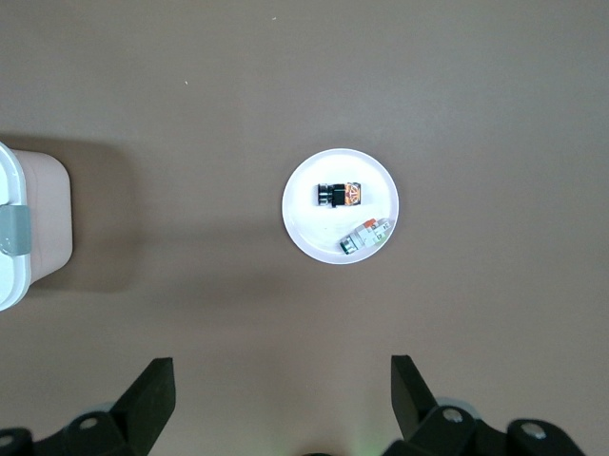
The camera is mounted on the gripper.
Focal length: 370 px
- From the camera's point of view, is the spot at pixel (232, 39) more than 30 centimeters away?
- Yes.
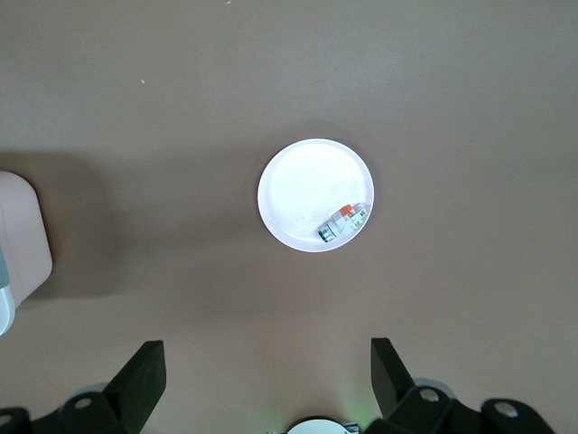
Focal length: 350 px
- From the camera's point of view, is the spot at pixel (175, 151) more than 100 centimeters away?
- No.
